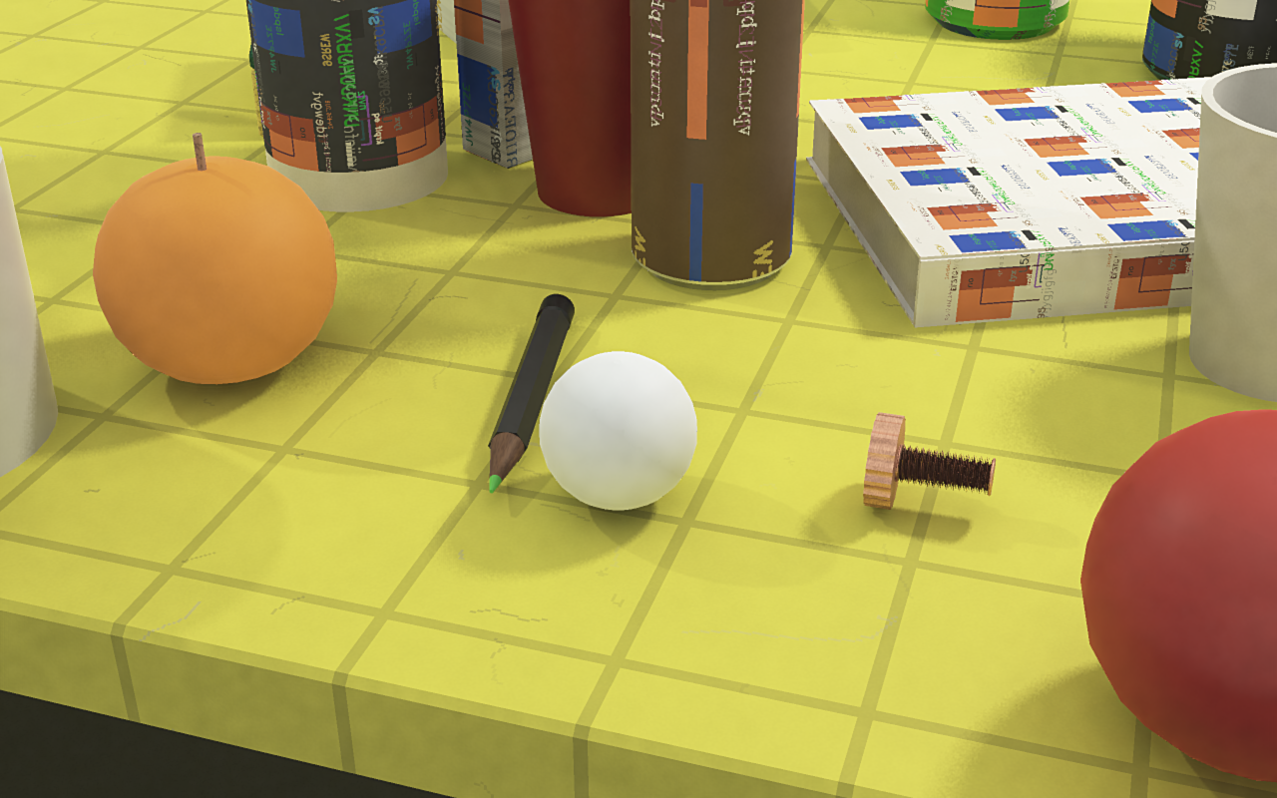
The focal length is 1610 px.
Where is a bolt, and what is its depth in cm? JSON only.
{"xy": [915, 465], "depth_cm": 40.2}
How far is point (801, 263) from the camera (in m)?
0.533
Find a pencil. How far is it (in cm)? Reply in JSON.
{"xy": [529, 387], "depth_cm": 44.3}
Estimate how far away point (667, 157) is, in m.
0.493
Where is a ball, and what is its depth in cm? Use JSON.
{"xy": [618, 431], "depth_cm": 38.5}
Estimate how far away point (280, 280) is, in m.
0.436
